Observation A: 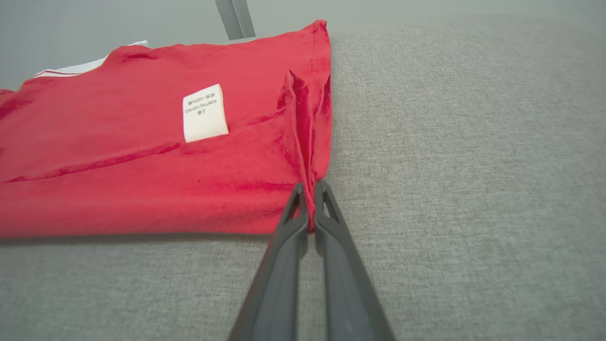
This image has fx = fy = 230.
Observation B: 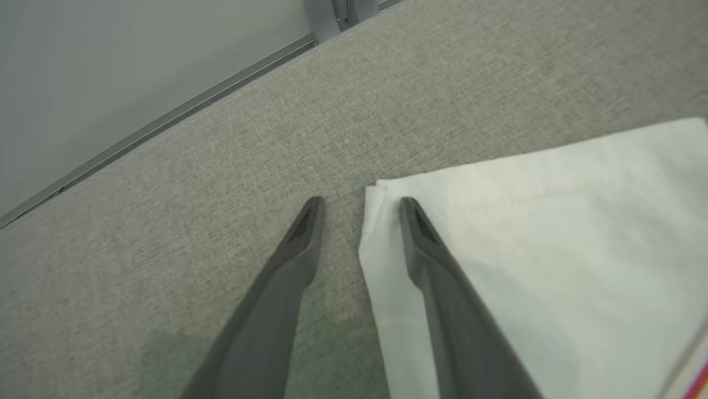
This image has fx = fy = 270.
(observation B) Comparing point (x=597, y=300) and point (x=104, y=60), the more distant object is point (x=104, y=60).
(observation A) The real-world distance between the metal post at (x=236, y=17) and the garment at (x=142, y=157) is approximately 57 cm.
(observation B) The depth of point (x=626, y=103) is 10 cm.
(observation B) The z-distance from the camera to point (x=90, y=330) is 10 cm.
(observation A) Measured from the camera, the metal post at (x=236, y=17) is 57 cm away.
